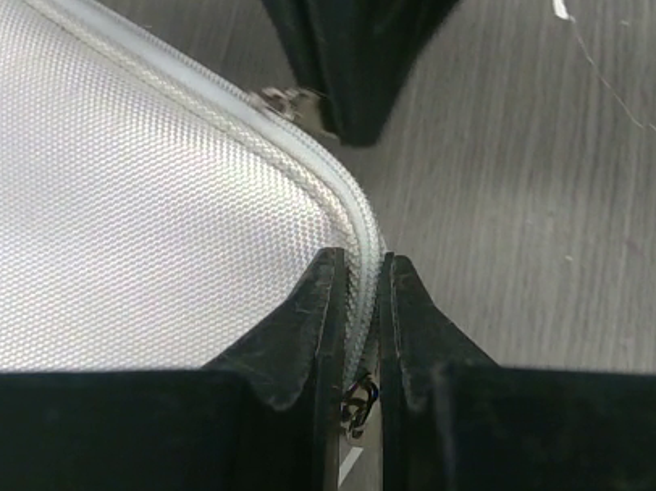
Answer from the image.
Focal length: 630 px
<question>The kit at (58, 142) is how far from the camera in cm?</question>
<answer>17.0 cm</answer>
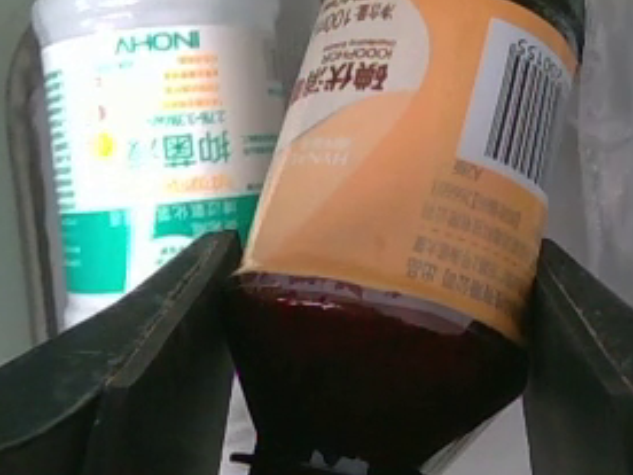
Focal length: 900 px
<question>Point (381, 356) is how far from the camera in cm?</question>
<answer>11.4 cm</answer>
